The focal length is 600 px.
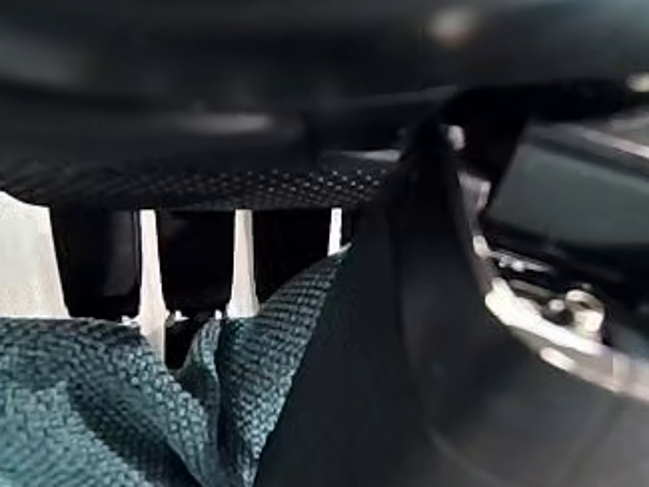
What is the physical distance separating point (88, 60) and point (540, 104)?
1.65 inches

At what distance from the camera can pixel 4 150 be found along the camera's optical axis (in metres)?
0.060

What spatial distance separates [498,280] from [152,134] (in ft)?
0.118

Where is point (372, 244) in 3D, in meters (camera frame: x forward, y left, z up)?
(0.067, -0.005, 0.000)

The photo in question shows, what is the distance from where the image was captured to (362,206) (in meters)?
0.087

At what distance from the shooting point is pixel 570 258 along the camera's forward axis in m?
0.064

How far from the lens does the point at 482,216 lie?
2.48 inches

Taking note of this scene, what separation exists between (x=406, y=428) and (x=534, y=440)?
0.011 metres

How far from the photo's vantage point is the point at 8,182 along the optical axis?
0.074 meters

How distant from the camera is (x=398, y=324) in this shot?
0.200ft

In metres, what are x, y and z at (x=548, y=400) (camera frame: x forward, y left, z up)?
(0.053, -0.019, -0.013)

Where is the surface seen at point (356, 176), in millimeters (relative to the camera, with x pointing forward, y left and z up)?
(77, -4, 8)

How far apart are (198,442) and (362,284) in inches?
1.24

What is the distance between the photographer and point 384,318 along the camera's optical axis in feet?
0.205

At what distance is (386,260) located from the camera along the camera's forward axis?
6.4cm

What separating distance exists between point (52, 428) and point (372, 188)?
0.054 m

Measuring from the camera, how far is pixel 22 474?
0.250 ft
